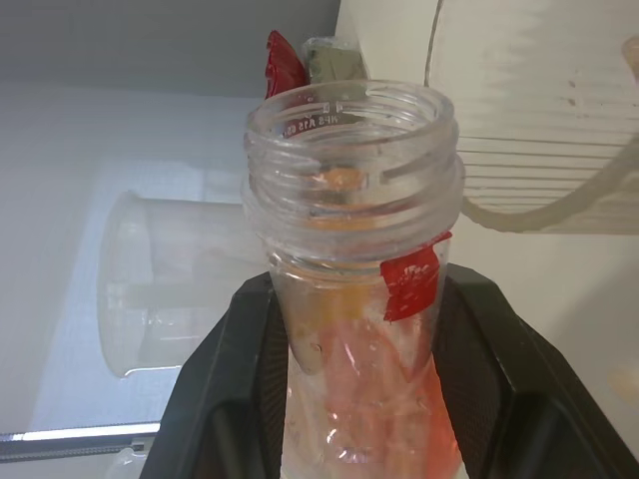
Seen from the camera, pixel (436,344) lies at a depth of 8.4 centimeters.
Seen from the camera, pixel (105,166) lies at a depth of 80.0 centimeters.
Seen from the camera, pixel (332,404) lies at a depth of 8.6 centimeters.
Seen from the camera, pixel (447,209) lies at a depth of 6.5 centimeters.
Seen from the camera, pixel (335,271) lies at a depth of 6.4 centimeters.
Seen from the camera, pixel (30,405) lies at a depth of 61.1 centimeters.
